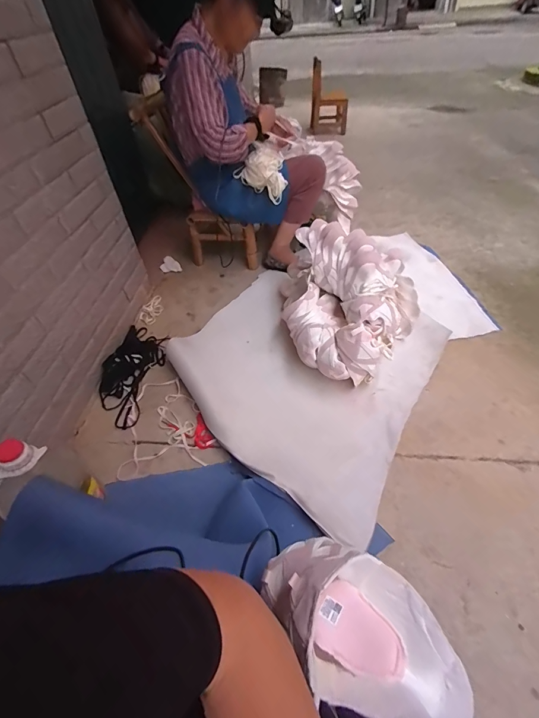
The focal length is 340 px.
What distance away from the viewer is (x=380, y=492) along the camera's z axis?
0.87 m

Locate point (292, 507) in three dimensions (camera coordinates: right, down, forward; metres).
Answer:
(0.056, 0.352, 0.801)

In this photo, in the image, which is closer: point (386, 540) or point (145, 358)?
point (386, 540)

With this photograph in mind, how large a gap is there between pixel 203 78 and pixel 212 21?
0.708ft

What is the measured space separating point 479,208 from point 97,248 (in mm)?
2076

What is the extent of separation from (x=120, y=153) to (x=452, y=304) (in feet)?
5.21

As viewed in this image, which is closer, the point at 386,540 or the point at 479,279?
the point at 386,540

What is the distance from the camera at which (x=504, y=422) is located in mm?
1003

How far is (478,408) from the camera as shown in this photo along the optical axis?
103.1 cm

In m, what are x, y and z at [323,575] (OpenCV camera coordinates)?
(0.065, 0.261, 0.408)

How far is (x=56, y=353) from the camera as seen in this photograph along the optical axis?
89.0cm

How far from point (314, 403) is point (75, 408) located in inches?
28.02

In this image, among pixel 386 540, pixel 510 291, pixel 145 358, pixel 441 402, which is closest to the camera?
pixel 386 540

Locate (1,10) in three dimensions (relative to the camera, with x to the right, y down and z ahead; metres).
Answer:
(-0.562, -0.732, 0.710)

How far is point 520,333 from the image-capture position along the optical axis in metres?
1.27

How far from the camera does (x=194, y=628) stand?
9.24 inches

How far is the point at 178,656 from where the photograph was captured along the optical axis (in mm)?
225

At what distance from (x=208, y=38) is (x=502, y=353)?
140.3 centimetres

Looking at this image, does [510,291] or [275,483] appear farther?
[510,291]

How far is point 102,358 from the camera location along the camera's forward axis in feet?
3.60

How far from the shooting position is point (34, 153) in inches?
31.62

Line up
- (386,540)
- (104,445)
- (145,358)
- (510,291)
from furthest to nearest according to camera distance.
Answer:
(510,291), (145,358), (104,445), (386,540)

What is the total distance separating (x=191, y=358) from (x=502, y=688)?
40.58 inches
